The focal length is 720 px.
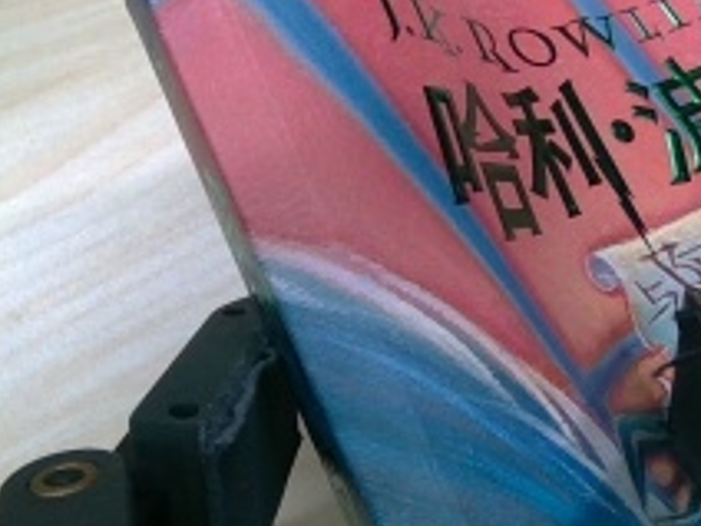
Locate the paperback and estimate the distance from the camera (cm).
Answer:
(471, 292), 9.0 cm

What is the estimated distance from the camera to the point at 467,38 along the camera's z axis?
11.2cm

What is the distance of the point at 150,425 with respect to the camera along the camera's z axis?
72 millimetres

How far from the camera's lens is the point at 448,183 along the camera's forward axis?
0.096m

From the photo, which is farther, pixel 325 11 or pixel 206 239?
pixel 206 239

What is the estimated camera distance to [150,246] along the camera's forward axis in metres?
0.189

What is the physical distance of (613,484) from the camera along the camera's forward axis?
0.084 metres

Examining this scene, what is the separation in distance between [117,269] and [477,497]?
13.3 centimetres

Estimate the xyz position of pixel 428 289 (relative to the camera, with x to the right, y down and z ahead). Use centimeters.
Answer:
(1.0, 0.3, 8.8)

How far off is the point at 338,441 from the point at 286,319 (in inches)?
0.61

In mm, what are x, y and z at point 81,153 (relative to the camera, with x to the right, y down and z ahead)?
(-70, -28, 198)

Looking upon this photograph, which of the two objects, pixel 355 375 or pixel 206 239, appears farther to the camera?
pixel 206 239

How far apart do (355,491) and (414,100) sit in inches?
2.06

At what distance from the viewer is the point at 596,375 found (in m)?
0.092

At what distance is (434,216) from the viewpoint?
0.305 feet

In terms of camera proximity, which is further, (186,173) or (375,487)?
(186,173)

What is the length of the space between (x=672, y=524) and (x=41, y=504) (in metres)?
0.070

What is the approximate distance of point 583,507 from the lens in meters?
0.080
